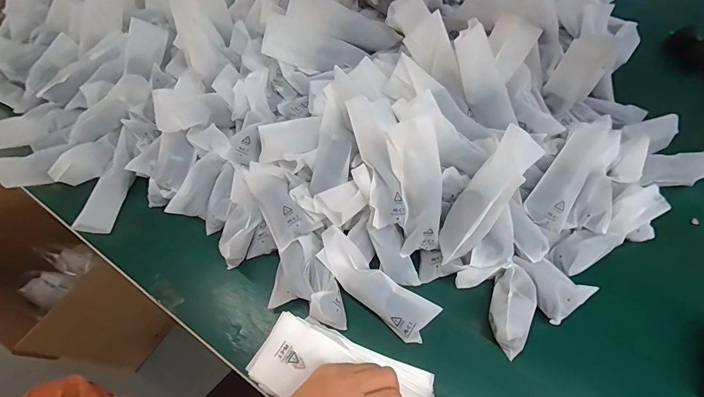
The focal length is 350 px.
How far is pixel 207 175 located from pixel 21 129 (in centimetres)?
30.6

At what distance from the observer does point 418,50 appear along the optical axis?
0.427 meters

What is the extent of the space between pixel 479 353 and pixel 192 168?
41.2cm

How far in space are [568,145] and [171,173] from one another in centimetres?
49.5

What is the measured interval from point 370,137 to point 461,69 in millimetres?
128

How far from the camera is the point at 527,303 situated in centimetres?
36.3

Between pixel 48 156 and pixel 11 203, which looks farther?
pixel 11 203

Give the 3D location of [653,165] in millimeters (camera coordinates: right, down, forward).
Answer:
(376, -41, 442)

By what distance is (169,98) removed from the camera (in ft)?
1.417

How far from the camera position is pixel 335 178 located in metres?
0.430

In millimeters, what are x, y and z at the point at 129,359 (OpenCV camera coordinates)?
(-659, 476, 1052)

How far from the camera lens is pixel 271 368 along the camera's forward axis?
367 millimetres

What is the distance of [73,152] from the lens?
0.495m

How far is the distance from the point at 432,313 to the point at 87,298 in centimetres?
85.0

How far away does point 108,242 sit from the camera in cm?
47.9

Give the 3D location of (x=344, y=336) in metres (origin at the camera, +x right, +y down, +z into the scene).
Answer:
(-0.008, 0.151, 0.389)

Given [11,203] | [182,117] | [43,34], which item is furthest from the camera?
[11,203]

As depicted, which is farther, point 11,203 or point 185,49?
point 11,203

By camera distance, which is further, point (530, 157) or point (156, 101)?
point (156, 101)

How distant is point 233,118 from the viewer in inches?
19.10

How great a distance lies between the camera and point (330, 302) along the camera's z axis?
37.1 cm

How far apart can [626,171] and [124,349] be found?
124.0 cm

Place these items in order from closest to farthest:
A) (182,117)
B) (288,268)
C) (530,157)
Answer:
(530,157) → (288,268) → (182,117)
